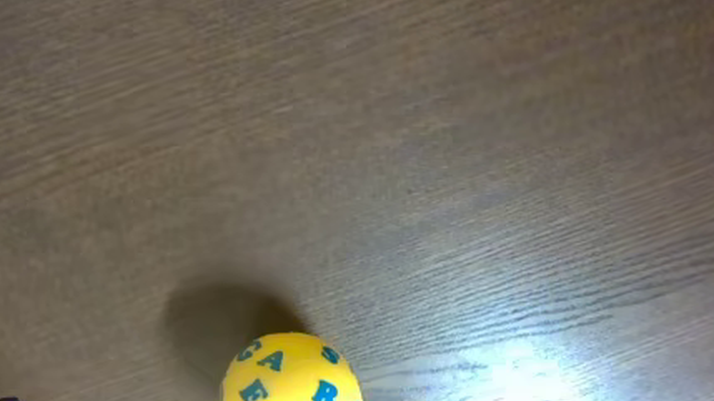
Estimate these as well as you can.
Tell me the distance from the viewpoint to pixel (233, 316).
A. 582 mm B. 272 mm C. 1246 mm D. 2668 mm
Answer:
B
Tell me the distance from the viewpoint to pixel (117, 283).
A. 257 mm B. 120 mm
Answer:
A
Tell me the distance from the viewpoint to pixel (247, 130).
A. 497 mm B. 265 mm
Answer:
B
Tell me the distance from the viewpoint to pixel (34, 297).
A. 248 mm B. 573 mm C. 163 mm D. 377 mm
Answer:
A
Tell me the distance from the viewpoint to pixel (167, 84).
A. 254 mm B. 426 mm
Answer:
A
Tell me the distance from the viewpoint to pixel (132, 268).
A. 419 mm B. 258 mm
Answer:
B
